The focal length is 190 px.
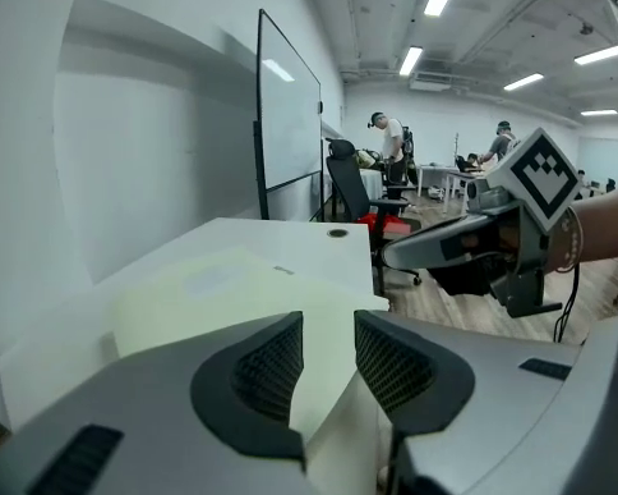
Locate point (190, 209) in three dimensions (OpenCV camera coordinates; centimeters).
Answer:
(-54.7, -16.2, 81.5)

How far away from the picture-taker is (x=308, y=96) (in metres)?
1.22

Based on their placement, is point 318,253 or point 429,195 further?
point 429,195

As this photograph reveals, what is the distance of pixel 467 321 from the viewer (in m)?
0.98

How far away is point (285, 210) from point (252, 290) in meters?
1.60

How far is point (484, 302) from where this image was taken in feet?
3.52

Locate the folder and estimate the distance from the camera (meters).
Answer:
(213,289), 0.262 meters

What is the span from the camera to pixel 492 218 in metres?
0.11

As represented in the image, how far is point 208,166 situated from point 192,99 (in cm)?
33.3

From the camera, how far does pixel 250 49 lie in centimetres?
69.4

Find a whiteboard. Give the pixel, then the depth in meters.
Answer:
(290,123), 1.014 meters

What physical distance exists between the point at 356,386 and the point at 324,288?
12.5cm

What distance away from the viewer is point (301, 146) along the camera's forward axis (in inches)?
49.06

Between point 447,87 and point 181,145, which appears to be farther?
point 447,87

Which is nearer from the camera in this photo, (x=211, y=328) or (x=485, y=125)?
(x=211, y=328)

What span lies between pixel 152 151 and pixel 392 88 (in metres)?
5.28

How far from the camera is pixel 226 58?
595 millimetres

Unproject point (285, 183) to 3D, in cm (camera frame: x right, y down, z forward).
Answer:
(-14.1, -36.6, 107.1)

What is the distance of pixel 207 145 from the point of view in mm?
821
